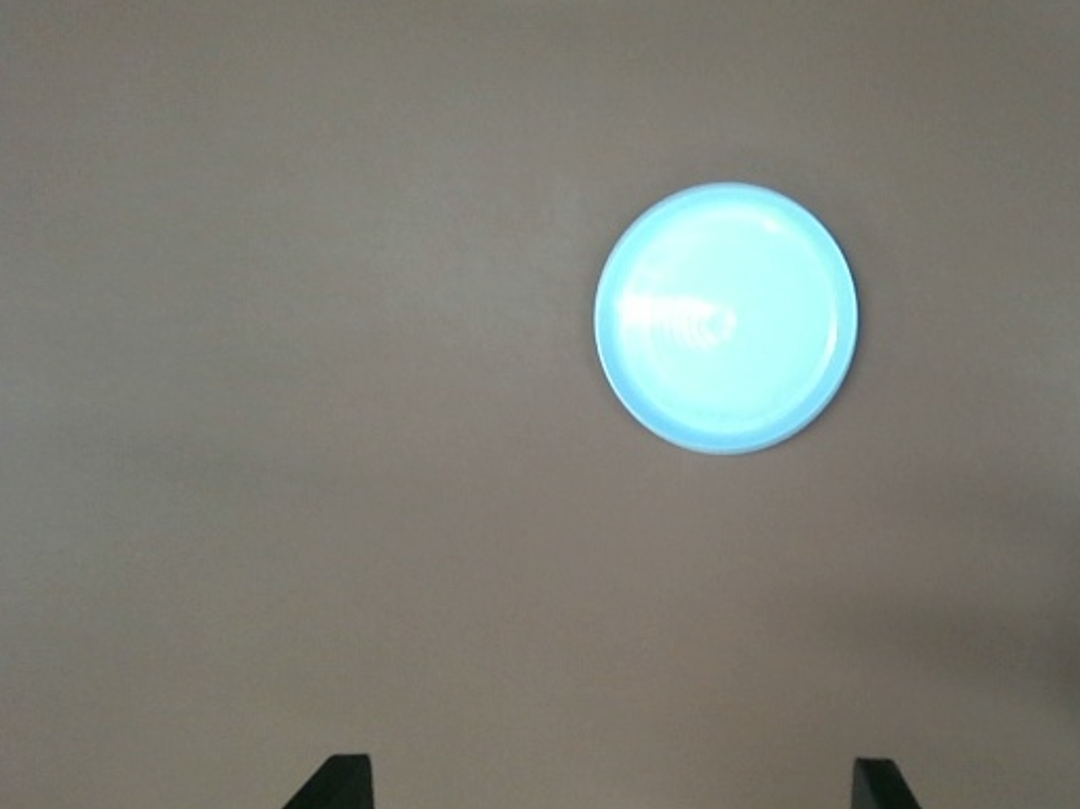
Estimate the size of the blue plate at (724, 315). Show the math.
Actual size ≈ 19.0 cm
Edges: (726, 183), (726, 453)
Apparent size = 453 - 183 = 270 px
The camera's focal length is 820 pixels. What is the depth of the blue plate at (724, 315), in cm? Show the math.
Distance from the camera = focal length · actual size / apparent size = 820 · 19.0 / 270 = 57.7 cm
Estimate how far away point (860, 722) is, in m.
0.619
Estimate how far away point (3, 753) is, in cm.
75.4
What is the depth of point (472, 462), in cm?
64.1
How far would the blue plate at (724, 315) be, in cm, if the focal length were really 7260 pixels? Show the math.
Distance from the camera = focal length · actual size / apparent size = 7260 · 19.0 / 270 = 510.9 cm
